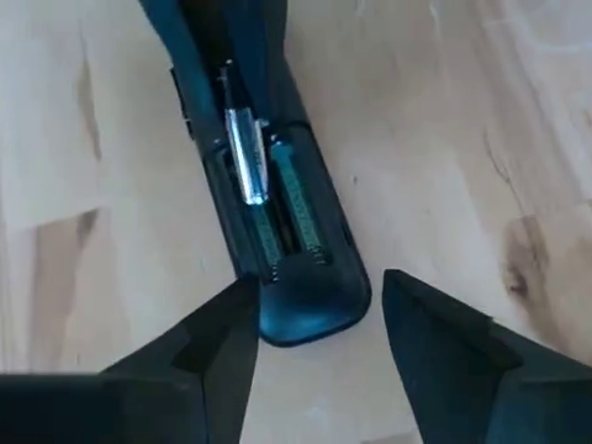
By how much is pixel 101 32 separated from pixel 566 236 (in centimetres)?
20.0

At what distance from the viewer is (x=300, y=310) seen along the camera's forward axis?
126 millimetres

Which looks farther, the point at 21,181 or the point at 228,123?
the point at 21,181

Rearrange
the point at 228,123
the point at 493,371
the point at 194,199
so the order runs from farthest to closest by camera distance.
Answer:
the point at 194,199 > the point at 228,123 > the point at 493,371

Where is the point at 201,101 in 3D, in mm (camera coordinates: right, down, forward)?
(-32, -40, 134)

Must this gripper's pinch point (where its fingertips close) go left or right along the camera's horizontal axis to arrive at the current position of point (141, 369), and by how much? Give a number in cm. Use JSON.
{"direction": "left", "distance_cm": 3.1}

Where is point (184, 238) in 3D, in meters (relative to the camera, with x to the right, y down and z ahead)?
(-0.041, 0.006, 0.148)

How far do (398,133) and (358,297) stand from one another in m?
0.064

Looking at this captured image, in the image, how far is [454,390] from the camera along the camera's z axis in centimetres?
7.1

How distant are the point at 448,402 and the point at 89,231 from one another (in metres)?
0.136

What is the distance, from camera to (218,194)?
0.136 metres

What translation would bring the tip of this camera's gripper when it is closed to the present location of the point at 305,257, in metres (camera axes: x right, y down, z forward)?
(-0.006, -0.008, 0.018)

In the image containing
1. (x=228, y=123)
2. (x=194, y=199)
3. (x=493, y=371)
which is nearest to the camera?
(x=493, y=371)

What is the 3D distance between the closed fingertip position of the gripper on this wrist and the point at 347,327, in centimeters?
2.7

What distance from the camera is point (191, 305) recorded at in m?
0.143

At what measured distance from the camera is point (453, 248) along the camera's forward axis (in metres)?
0.140

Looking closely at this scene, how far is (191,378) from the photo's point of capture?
0.054 meters

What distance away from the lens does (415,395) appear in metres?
0.088

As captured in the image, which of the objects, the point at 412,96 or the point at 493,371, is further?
the point at 412,96

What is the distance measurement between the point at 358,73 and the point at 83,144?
4.47 inches

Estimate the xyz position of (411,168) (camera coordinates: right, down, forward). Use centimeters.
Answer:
(4.2, -2.0, 14.7)

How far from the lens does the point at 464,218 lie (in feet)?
0.464

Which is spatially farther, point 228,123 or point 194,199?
point 194,199

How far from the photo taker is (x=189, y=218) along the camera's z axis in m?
0.150

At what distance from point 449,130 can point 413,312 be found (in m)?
0.088

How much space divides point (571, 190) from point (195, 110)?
0.439 feet

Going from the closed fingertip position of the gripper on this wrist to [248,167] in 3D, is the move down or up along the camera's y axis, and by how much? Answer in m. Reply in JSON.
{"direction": "up", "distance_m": 0.036}
